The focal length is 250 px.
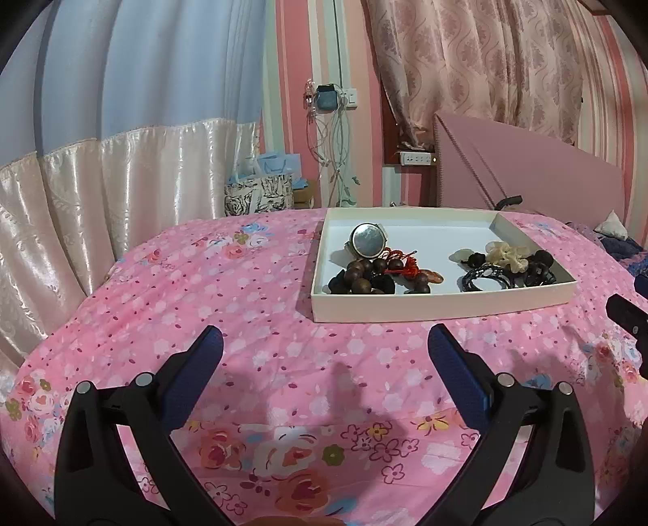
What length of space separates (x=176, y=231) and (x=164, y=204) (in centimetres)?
10.7

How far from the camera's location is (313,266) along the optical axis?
32.9cm

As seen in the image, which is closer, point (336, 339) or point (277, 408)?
point (277, 408)

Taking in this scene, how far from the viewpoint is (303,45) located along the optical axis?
821mm

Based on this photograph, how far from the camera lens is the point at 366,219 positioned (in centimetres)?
42.6

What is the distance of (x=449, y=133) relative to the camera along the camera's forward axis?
89.9 centimetres

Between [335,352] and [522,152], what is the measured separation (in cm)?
135.8

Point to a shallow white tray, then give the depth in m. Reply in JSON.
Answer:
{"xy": [442, 308], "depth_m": 0.215}

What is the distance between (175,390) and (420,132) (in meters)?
1.246

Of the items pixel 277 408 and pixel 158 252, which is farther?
pixel 158 252

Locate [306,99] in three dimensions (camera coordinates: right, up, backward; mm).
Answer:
(-77, 702, -947)

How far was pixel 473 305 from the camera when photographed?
21.1 cm

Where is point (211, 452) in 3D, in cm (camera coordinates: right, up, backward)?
(-7.4, -12.9, -11.5)

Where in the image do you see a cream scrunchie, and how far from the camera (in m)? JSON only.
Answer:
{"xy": [506, 255], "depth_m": 0.250}

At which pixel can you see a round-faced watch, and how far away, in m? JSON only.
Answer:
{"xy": [367, 242], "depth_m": 0.292}

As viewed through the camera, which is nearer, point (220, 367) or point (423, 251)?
point (220, 367)

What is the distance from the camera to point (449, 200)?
98.4 cm

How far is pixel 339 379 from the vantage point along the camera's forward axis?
175mm

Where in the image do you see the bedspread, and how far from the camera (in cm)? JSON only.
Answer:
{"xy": [203, 283], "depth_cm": 28.6}

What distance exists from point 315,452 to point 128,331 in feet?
0.743

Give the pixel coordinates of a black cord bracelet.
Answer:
(484, 279)

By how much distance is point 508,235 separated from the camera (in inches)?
13.96
